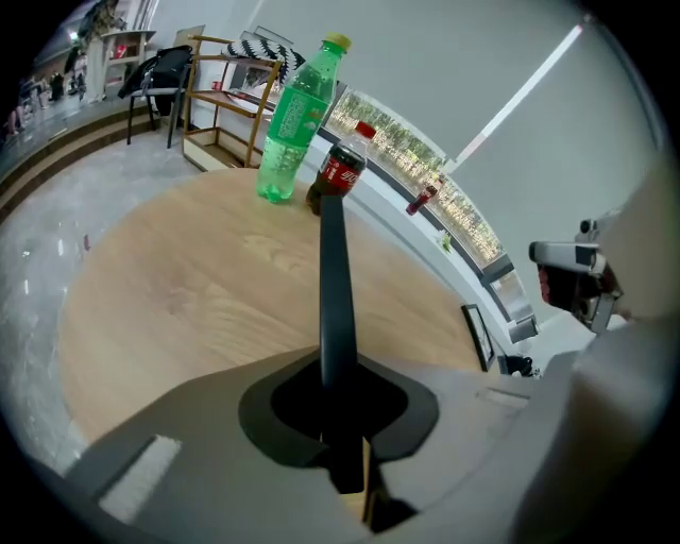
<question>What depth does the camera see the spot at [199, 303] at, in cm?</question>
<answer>12 cm</answer>
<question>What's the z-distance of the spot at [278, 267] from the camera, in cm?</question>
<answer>19 cm</answer>
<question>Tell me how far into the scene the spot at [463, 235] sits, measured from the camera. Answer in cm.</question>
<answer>99 cm</answer>
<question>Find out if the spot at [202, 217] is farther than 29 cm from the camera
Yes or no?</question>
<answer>no</answer>
